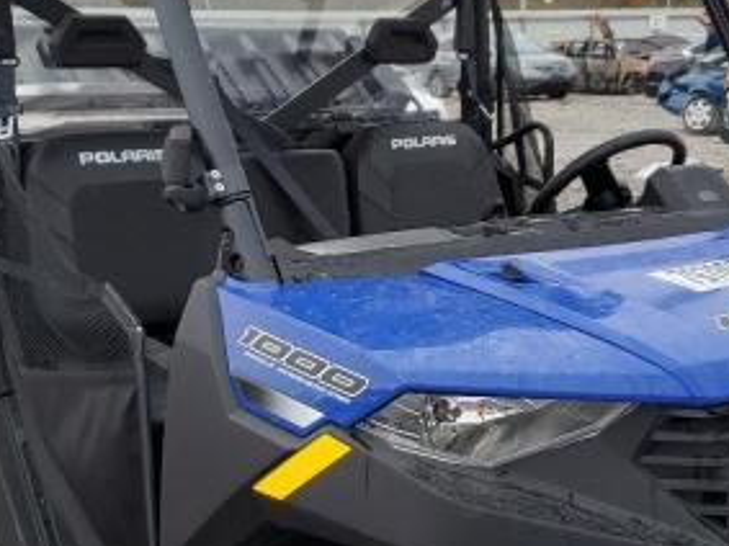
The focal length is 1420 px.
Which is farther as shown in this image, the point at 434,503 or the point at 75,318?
the point at 75,318

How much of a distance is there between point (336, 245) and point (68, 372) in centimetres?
90

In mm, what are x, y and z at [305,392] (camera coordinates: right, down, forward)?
(-94, 189, 2247)

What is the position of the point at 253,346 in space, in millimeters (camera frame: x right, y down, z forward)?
(-185, 123, 2370)

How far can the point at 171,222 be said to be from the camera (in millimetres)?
3647

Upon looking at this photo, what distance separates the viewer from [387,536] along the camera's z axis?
2.13 metres

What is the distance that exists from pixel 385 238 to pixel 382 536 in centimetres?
79

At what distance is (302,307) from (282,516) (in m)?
0.35

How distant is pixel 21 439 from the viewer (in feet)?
11.1

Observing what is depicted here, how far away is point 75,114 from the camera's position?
3692mm

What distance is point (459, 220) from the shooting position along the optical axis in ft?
12.4

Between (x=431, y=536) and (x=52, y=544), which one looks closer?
(x=431, y=536)

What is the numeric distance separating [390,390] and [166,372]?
0.76 meters

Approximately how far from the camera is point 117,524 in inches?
124

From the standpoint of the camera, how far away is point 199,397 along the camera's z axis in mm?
2432

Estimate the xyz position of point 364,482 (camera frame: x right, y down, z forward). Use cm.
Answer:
(0, 32, 215)

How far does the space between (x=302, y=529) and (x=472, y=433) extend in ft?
1.02

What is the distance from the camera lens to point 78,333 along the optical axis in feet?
10.6

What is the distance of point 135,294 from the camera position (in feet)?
11.8

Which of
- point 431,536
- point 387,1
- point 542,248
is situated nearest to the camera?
point 431,536

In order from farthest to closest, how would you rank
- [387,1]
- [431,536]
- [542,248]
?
1. [387,1]
2. [542,248]
3. [431,536]

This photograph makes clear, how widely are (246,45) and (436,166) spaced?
0.60 m

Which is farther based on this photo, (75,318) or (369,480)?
(75,318)
